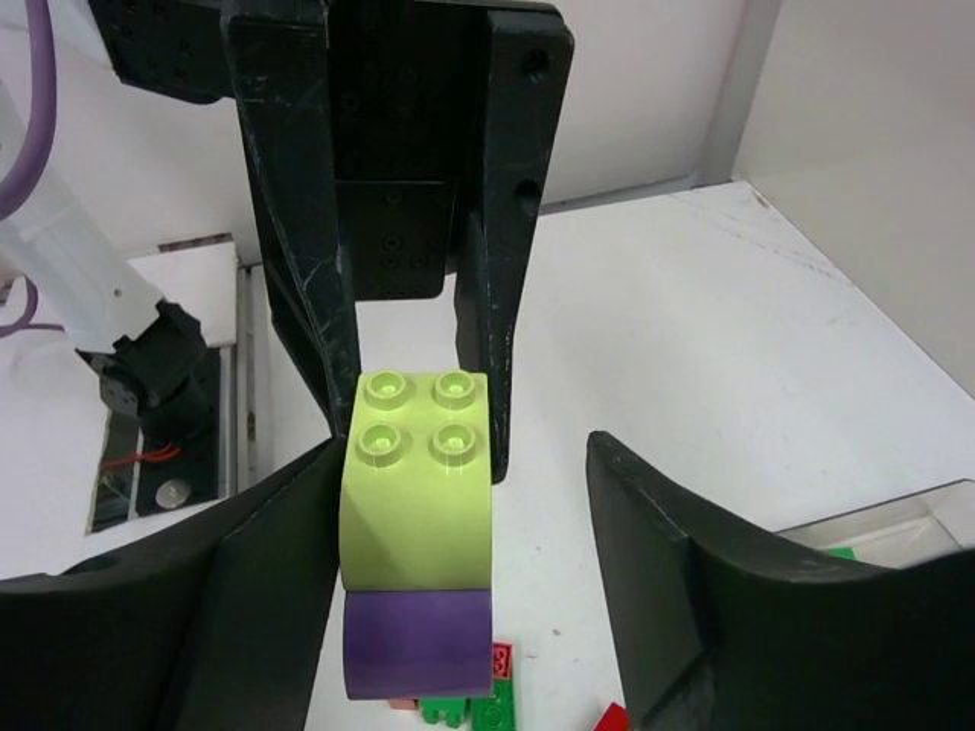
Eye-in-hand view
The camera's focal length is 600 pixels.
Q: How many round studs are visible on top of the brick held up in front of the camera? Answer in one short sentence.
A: There are four studs on top of it.
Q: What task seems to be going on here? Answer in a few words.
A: Handling or stacking toy bricks
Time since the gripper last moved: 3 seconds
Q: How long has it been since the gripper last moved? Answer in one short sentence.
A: It has been 3 seconds since the gripper last moved.
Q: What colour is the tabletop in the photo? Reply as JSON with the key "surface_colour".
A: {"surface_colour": "white"}
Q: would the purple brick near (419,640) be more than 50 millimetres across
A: no
